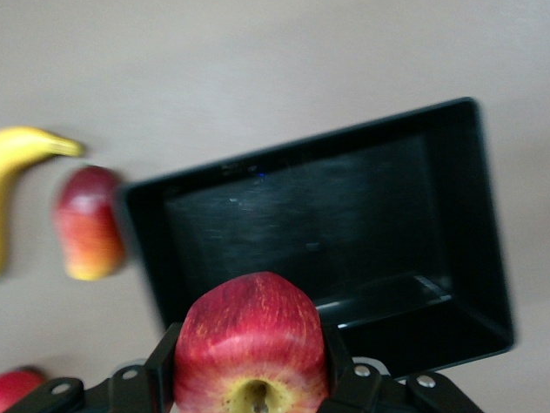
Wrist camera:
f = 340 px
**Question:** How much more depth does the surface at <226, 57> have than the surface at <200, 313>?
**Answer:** 221 millimetres

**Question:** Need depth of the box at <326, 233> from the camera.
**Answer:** 396 millimetres

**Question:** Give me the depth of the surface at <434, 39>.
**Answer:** 373 millimetres

